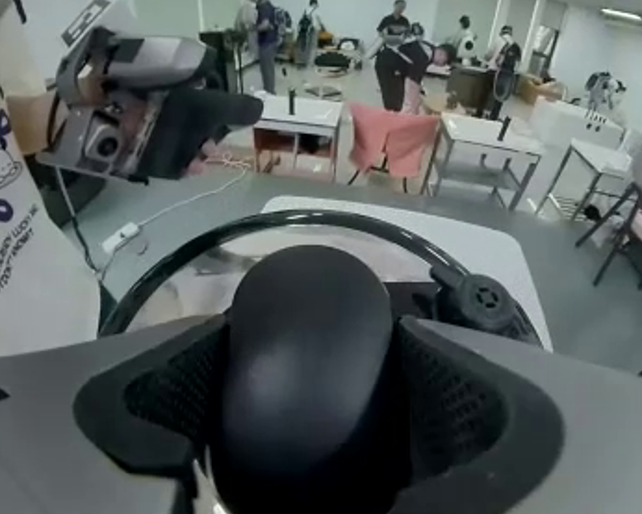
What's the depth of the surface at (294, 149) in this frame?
1.95m
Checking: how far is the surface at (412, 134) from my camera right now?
1.93m
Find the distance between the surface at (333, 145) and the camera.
1.97m
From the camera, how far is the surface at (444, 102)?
3.24m
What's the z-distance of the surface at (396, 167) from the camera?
2.31m
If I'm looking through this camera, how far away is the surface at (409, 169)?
2.33m
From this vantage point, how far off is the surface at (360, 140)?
2.14m
